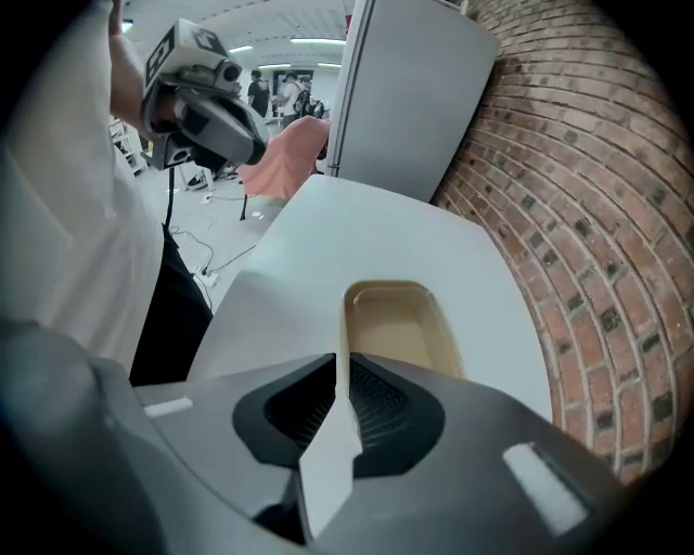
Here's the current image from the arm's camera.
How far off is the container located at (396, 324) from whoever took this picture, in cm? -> 19.3
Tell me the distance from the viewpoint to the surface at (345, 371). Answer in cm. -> 15.8
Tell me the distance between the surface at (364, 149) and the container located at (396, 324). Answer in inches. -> 28.3
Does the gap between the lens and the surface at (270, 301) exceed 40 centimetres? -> Nope.
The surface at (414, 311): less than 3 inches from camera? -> Nope.
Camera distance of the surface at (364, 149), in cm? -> 59.6
